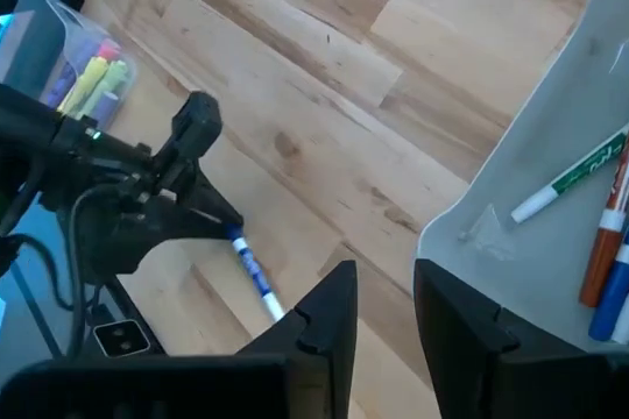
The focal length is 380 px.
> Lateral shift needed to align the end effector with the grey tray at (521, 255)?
9.9 cm to the right
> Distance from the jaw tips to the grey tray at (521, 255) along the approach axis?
~12.4 cm
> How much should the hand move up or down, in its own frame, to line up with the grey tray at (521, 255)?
5.8 cm down
